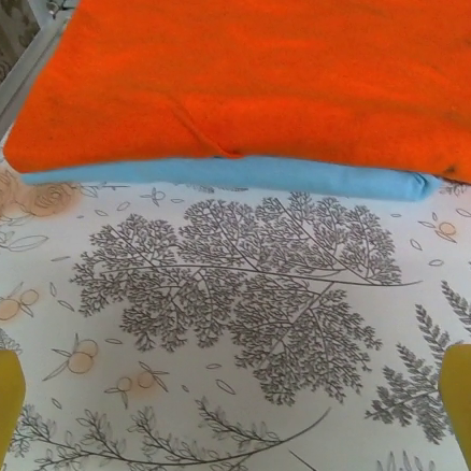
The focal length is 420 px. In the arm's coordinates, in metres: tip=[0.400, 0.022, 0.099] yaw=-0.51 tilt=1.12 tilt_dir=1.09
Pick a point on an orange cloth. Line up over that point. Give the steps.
Orange cloth: pixel (353, 59)
Where the gripper would land: (241, 438)
Gap right in the picture ≈ 0.067 m
Gap up in the picture ≈ 0.171 m
Picture right, in the arm's axes = (cos(yaw), sin(yaw)) = (cos(-0.51), sin(-0.51)) = (0.873, -0.488)
Picture up, in the arm's axes = (-sin(yaw), cos(yaw)) = (0.488, 0.873)
Move = gap right × picture right + gap up × picture up = 0.067 × (0.873, -0.488) + 0.171 × (0.488, 0.873) = (0.142, 0.117) m
Goal = tip + move = (0.400, 0.022) + (0.142, 0.117) = (0.542, 0.139) m
Distance to move = √(0.142² + 0.117²) = 0.184 m
Lined up before moving (within 0.02 m)? 0.184 ≥ 0.02, so no
